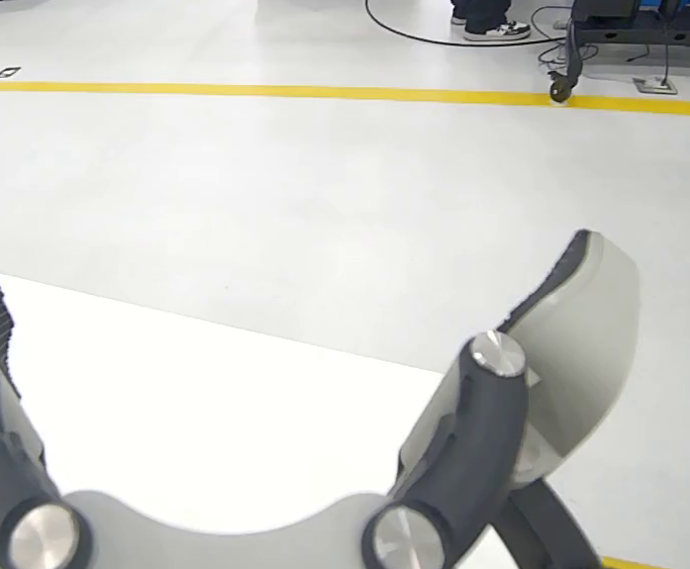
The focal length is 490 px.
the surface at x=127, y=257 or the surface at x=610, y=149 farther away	The surface at x=610, y=149.
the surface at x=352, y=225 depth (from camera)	1.39 metres.
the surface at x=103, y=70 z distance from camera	2.14 metres.
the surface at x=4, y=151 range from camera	1.69 metres.
